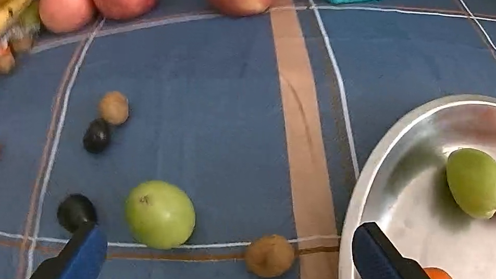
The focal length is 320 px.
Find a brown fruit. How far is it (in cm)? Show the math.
Location: (271, 256)
Edges: (244, 261), (295, 252)
Span in the image = sqrt((295 - 244)**2 + (261 - 252)**2) = 52 px
Real span ~ 2.9 cm
Distance from the camera = focal length * real span / span in the image = 320 * 2.9 / 52 = 17.8 cm
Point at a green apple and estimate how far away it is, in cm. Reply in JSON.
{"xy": [159, 214], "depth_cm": 16.0}
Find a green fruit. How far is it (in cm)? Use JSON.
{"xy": [476, 182], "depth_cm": 15.1}
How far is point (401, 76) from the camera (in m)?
0.23
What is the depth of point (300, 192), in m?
0.20
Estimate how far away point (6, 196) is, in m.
0.23
